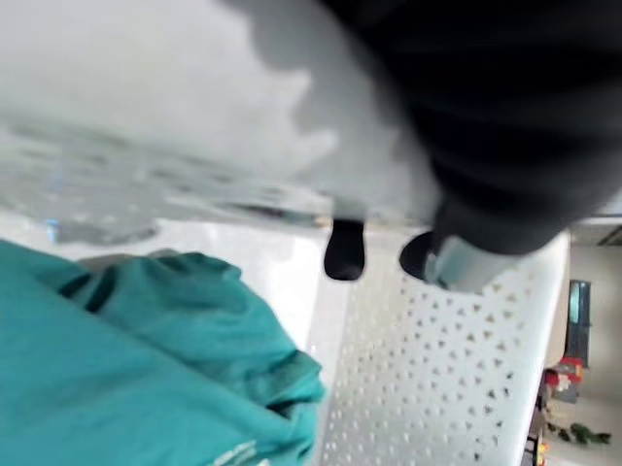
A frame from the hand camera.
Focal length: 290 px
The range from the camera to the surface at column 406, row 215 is 0.07 m.
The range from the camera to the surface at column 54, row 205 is 0.10 m.
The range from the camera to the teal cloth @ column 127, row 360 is 0.11 m.
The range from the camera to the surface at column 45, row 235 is 0.12 m.
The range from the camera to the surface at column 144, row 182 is 0.08 m.
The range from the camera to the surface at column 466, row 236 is 0.06 m.
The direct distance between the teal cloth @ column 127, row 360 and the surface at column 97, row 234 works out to 0.06 m.
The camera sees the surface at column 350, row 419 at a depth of 0.26 m.
